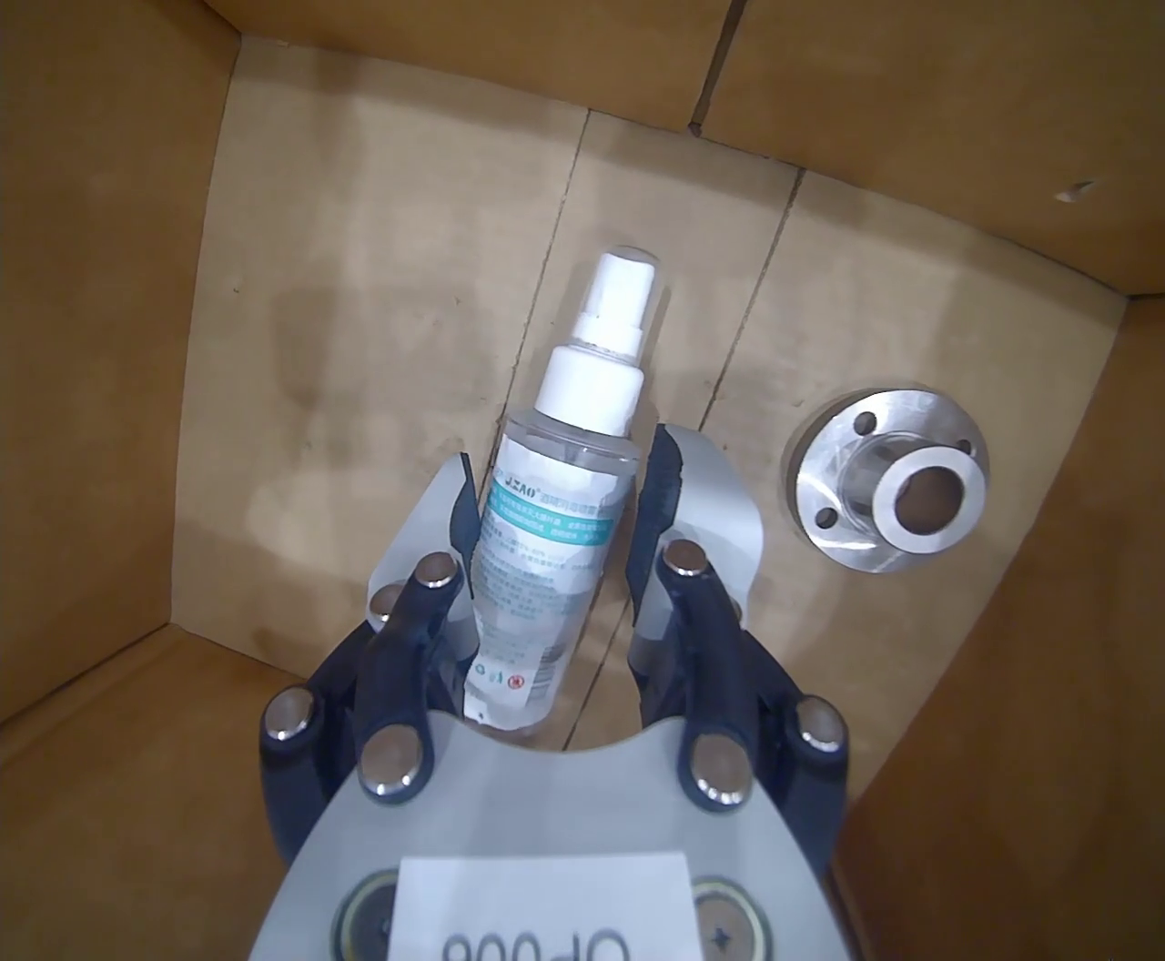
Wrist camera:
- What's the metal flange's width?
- 0.060 metres.
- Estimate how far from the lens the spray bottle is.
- 0.107 metres.
